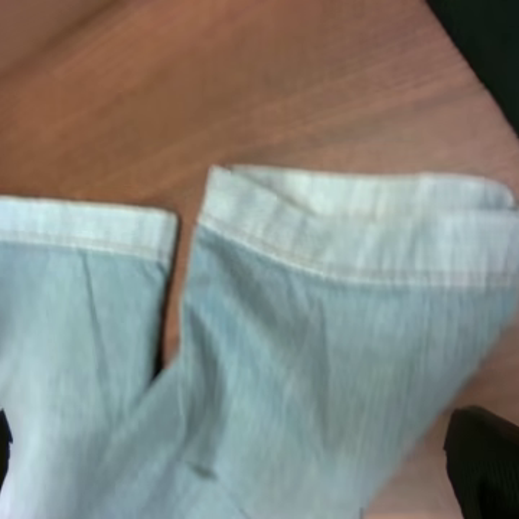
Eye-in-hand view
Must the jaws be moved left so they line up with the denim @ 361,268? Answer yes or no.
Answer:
no
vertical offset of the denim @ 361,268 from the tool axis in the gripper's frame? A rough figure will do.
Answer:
down: 4 cm
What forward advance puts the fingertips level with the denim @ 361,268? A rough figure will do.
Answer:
about 16 cm
